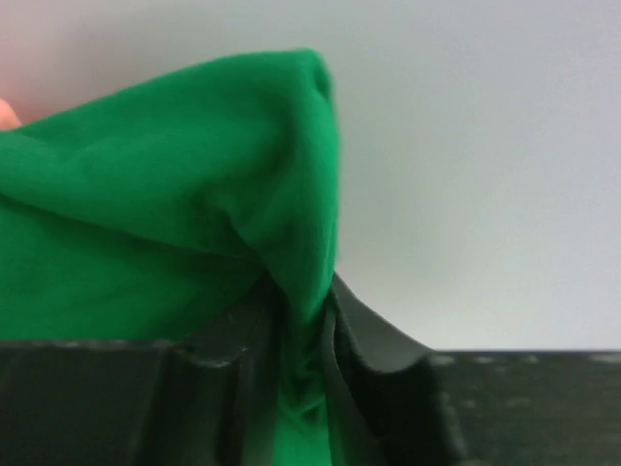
(1) how far left-right is the green cloth at (x=127, y=213) relative to the hand
Report lengths in inches. Number only. Positive means left.
Solution: 2
